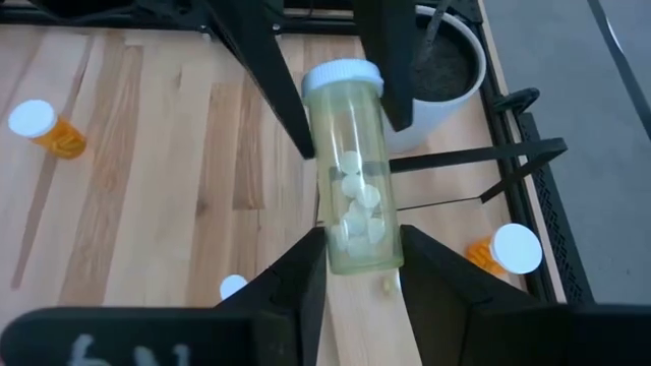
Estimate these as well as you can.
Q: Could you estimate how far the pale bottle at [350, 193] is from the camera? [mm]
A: ~99 mm
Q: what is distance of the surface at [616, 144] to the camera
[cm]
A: ~156.3 cm
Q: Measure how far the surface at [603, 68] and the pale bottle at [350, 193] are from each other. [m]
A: ~2.297 m
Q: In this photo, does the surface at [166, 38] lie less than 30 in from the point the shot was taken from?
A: Yes
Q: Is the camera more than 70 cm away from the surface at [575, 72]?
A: Yes
